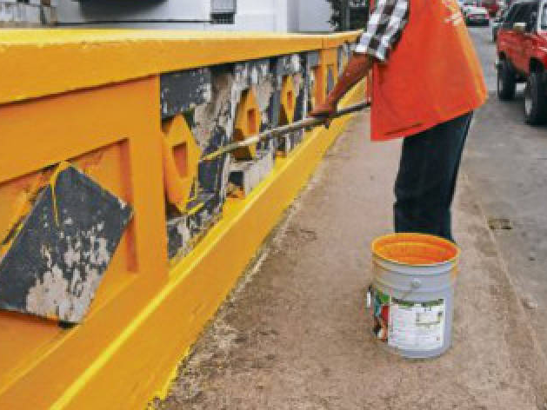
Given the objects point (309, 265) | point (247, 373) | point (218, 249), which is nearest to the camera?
point (247, 373)

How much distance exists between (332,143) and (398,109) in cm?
448

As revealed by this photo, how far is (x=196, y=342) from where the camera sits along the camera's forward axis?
109 inches

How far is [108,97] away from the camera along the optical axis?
193 cm

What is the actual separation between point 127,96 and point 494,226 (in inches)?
131

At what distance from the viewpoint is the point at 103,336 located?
2035 mm

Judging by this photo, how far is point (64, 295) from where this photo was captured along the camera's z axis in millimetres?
1790

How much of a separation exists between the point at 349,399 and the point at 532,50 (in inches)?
287

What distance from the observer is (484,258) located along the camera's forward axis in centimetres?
368

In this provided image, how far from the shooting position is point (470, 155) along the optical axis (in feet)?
22.7

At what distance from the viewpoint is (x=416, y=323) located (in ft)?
8.50

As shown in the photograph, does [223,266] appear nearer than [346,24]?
Yes

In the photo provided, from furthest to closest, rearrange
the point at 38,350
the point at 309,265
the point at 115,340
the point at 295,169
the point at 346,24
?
the point at 346,24 → the point at 295,169 → the point at 309,265 → the point at 115,340 → the point at 38,350

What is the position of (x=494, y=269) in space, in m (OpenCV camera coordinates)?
(1.26, 0.37, 3.52)

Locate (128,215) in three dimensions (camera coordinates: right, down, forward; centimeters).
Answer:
(-50, 3, 214)

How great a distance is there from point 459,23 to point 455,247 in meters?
1.08

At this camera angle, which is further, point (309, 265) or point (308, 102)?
point (308, 102)

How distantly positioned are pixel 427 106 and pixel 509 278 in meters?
1.24

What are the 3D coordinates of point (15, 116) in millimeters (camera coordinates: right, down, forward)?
(-622, -215, 1494)

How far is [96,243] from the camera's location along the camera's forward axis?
1.94m

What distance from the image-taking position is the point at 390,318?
8.72 ft

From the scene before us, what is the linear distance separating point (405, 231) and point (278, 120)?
168 centimetres

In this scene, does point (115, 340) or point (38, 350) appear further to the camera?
point (115, 340)
